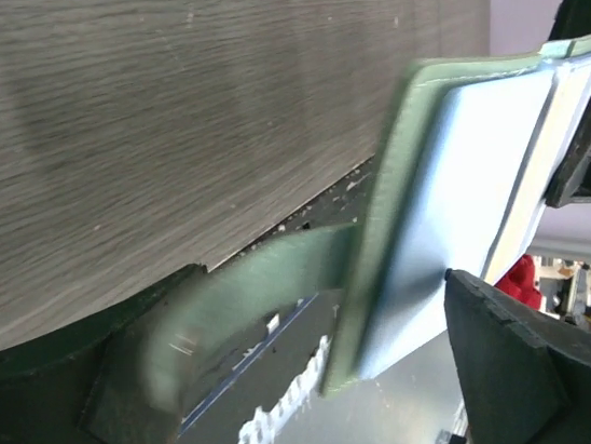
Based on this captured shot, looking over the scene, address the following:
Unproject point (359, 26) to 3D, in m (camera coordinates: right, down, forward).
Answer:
(0.047, -0.142, 0.335)

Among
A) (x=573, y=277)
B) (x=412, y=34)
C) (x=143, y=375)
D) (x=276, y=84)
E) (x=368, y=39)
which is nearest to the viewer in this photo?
(x=143, y=375)

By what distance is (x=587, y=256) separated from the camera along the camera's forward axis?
72.5cm

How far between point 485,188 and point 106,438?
0.373 feet

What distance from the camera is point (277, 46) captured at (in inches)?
10.26

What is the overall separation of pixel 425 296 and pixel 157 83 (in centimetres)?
13.9

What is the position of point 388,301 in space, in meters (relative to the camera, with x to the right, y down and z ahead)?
(0.025, 0.022, 0.125)

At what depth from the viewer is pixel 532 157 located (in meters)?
0.152

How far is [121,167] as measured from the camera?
19.0 cm

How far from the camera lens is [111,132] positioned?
184 mm

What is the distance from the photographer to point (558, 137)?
166mm

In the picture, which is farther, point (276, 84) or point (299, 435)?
point (299, 435)

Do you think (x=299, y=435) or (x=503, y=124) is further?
(x=299, y=435)

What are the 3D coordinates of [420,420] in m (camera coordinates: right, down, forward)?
(0.153, 0.243, 0.558)

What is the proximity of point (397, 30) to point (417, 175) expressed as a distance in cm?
32.6

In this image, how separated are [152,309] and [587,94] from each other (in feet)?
0.571

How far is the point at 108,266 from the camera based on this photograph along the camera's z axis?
190 millimetres

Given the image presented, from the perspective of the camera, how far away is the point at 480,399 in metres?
0.106

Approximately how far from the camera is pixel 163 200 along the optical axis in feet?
0.682

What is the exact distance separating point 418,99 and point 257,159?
16.6cm

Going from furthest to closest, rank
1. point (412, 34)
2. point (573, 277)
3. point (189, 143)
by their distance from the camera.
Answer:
point (573, 277), point (412, 34), point (189, 143)

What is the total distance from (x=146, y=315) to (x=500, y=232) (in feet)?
0.408

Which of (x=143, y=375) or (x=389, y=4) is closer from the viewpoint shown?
(x=143, y=375)
